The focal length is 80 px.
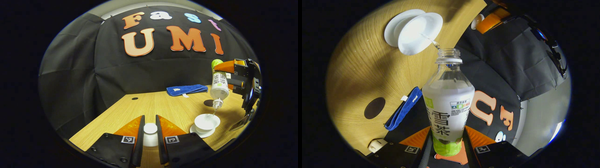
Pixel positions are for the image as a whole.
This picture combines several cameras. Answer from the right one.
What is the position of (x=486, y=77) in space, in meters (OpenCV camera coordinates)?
(0.369, -0.080, 0.795)

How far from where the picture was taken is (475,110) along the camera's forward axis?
1.963 feet

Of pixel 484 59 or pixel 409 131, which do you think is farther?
pixel 484 59

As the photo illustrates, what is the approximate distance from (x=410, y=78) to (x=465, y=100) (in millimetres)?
286

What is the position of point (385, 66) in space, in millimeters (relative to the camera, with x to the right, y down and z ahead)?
(-137, -48, 134)

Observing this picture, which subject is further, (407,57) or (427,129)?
(407,57)

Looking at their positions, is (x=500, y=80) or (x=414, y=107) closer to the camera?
(x=414, y=107)

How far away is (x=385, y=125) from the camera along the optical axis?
249 millimetres

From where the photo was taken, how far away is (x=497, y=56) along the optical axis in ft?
2.474

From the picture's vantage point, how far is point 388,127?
250 mm

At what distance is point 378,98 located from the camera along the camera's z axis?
157 mm

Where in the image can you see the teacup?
(420,32)

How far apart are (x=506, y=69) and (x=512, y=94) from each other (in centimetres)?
42.4

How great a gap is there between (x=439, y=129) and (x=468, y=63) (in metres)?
0.768

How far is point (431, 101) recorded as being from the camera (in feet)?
0.248

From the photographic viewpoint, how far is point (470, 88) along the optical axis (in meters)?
0.079

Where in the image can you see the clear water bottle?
(448, 103)

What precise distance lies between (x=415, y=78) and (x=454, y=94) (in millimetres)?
333

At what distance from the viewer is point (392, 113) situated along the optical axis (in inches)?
11.63
